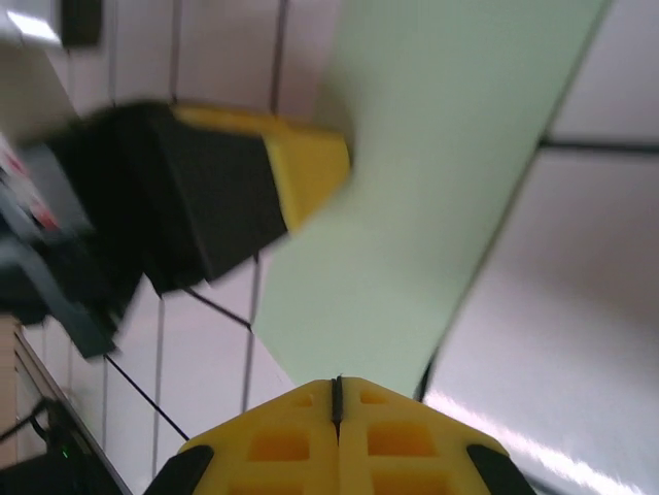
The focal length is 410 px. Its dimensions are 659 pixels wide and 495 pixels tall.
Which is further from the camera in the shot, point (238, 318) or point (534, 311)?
point (238, 318)

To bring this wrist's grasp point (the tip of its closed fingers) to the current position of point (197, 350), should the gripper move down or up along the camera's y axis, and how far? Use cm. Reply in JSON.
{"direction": "down", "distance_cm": 2.7}

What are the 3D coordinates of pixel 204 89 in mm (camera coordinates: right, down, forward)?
(-71, -92, 230)

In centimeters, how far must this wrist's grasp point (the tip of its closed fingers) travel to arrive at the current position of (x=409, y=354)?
6.4

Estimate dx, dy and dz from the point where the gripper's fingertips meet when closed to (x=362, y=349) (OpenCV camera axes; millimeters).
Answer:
(12, 5, 72)

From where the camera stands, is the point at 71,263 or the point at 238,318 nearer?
the point at 71,263

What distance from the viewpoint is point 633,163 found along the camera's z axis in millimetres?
103

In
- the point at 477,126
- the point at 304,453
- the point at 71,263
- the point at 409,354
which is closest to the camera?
the point at 304,453

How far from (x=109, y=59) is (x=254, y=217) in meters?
0.27

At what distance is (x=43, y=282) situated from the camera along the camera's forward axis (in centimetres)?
11.1

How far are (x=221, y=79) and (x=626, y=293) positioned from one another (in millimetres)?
205

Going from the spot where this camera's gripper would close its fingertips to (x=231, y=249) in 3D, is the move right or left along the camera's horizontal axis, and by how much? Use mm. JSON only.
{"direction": "left", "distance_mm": 35}

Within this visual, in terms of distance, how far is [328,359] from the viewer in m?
0.18

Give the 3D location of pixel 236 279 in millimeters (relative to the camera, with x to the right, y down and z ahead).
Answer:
(-50, 15, 221)

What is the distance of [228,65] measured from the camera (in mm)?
214

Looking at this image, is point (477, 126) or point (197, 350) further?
point (197, 350)

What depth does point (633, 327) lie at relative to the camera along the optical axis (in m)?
0.10

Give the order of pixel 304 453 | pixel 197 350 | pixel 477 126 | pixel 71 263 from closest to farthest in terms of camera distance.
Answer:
pixel 304 453, pixel 71 263, pixel 477 126, pixel 197 350

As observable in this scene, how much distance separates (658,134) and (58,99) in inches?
7.29

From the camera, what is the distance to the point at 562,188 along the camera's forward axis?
11.4 cm

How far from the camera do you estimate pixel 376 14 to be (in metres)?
0.15

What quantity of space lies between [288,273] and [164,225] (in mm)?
70

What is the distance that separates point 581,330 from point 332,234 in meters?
0.10

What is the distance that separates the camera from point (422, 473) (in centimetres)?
5.8

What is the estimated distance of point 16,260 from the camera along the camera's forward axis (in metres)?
0.12

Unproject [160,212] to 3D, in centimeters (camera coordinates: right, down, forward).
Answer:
(-5.5, -1.3, 13.2)
